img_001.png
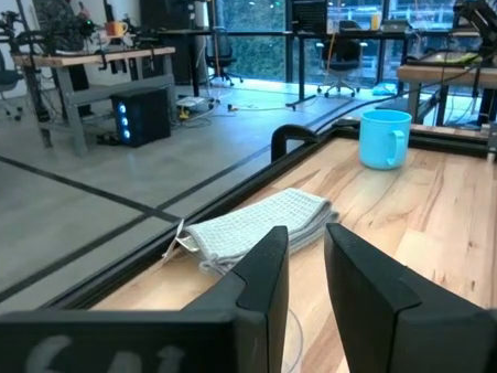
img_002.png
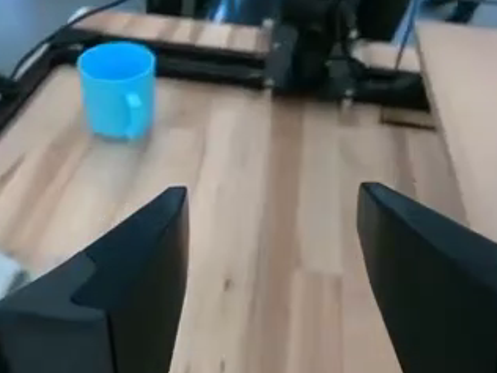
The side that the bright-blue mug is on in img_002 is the left.
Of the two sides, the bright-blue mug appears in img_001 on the right.
